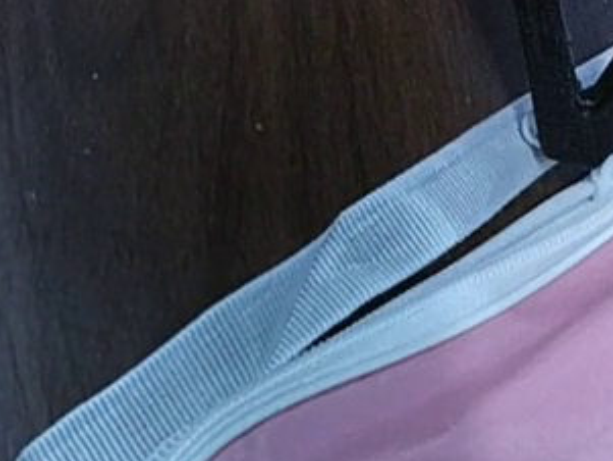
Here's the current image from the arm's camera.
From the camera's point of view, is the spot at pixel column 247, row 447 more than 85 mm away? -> Yes
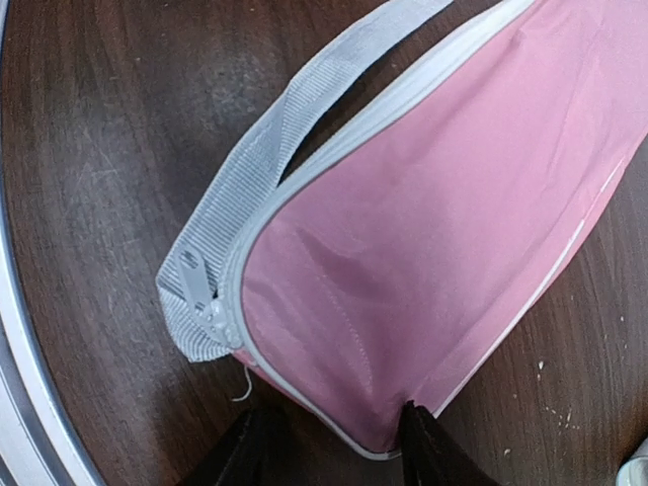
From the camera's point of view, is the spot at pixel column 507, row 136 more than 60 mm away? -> Yes
